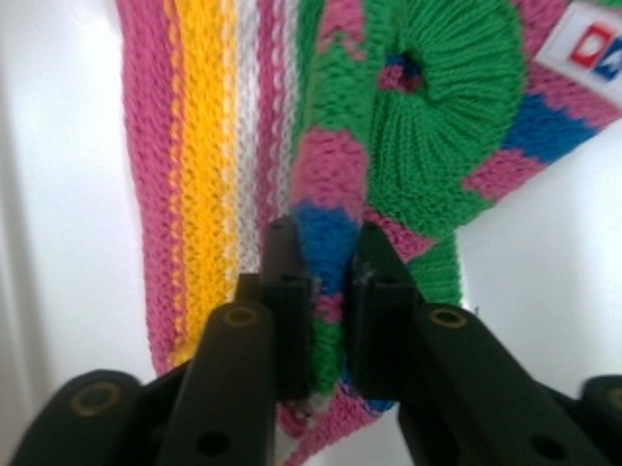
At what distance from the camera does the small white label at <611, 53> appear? about 107 millimeters
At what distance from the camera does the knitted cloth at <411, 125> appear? about 97 millimeters
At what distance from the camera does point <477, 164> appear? about 99 millimeters
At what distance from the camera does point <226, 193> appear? about 100 millimeters
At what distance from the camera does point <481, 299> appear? about 139 millimeters
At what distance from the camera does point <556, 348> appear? about 143 millimeters
